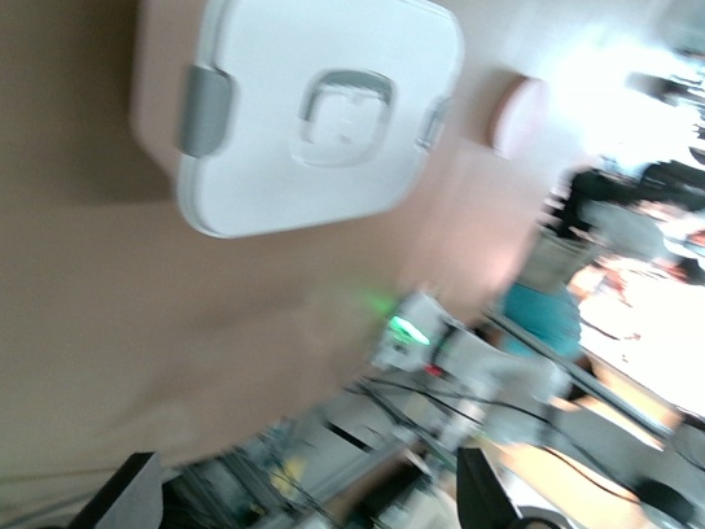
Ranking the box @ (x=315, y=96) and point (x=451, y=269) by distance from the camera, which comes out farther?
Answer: Point (x=451, y=269)
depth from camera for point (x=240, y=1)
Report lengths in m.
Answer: 0.342 m
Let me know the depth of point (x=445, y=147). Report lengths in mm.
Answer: 964 mm
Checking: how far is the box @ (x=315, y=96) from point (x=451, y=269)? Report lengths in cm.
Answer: 95.1 cm
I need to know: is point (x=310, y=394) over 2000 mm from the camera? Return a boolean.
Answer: False
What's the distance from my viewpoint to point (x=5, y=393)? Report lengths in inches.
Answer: 21.6 in
